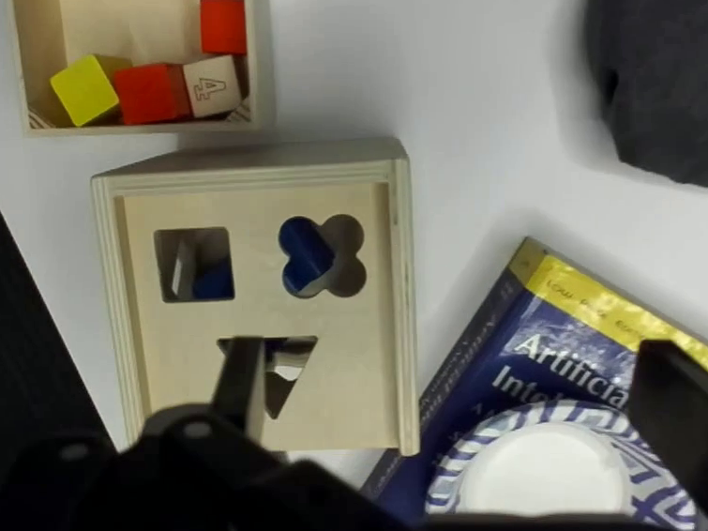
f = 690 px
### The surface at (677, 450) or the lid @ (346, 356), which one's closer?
The surface at (677, 450)

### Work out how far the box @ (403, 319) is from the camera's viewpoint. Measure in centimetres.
31.4 centimeters

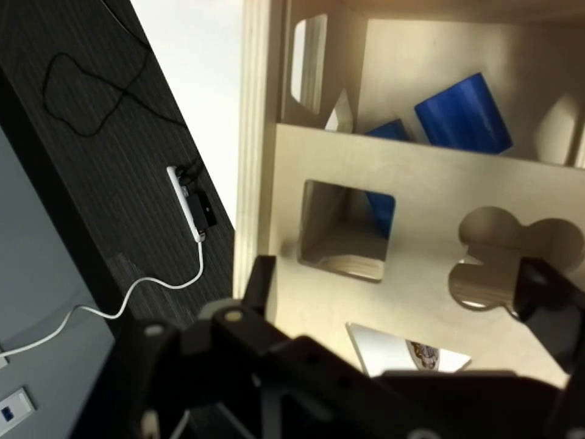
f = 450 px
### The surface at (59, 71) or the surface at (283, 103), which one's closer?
The surface at (283, 103)

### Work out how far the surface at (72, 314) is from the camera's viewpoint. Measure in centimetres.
135.5 centimeters

